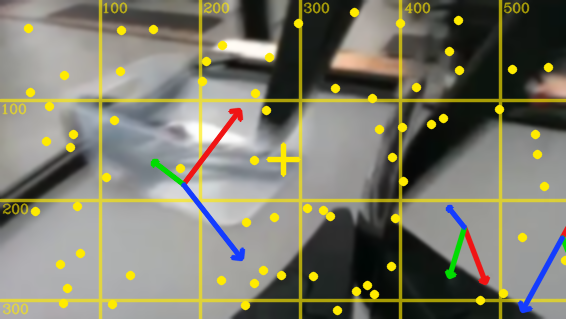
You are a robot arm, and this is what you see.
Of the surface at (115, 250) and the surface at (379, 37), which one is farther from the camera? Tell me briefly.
The surface at (379, 37) is the farther one.

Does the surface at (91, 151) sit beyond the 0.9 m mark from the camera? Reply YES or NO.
NO

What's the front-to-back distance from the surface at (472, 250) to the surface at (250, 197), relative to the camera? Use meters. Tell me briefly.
The gap is 0.068 m.

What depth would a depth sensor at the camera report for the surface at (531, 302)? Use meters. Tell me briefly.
The surface at (531, 302) sits about 0.306 m away.

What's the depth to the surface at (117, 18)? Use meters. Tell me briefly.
About 3.924 m from the camera.

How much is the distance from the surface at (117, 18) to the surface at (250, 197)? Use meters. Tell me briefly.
Estimated: 3.958 m.

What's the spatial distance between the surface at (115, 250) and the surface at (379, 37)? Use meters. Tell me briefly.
Looks like 3.173 m.

